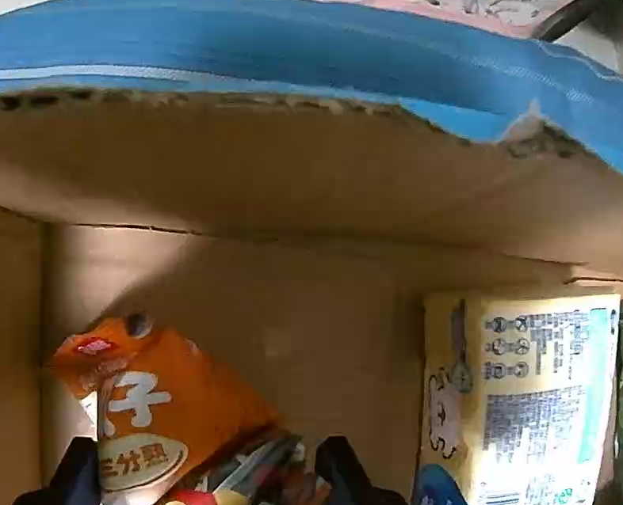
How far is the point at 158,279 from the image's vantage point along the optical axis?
0.15 meters

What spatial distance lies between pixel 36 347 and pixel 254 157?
4.11 inches

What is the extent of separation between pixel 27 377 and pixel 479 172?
13.2 cm

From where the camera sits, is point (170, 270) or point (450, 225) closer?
point (450, 225)

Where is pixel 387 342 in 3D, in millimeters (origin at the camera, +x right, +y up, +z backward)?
(26, -29, -160)

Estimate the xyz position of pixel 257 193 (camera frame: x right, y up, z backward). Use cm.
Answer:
(-1.1, 1.2, -9.9)

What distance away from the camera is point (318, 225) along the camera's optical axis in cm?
13.5

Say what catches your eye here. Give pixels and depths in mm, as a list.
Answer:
- yellow tissue pack [515, 422]: 125 mm
- orange snack pack [170, 413]: 99 mm

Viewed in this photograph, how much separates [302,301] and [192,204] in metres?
0.06

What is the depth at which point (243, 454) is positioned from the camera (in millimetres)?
103

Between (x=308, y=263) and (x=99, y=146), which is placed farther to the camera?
(x=308, y=263)

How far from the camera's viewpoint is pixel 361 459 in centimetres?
15.7

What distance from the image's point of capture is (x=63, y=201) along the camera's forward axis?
10.2cm

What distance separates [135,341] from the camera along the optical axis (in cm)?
10.4

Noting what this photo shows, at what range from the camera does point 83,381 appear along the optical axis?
0.352ft

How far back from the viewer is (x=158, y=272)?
0.15 metres

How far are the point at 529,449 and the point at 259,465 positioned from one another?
0.08 meters

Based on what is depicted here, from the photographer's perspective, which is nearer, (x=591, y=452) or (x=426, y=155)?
(x=426, y=155)
